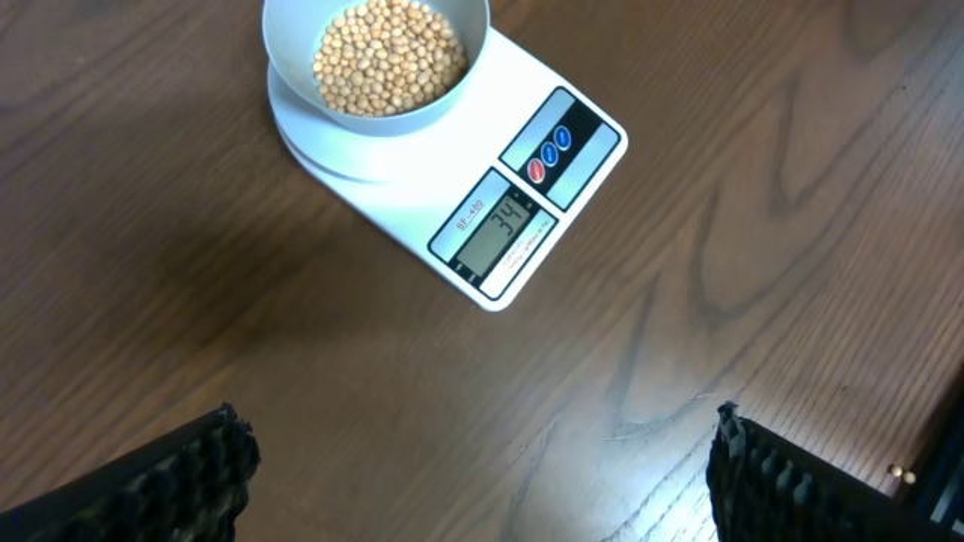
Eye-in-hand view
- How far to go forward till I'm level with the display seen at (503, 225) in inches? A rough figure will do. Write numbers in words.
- nine inches
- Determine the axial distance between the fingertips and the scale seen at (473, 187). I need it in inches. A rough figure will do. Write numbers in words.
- nine inches
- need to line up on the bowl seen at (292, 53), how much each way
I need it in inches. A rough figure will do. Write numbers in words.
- four inches left, two inches up
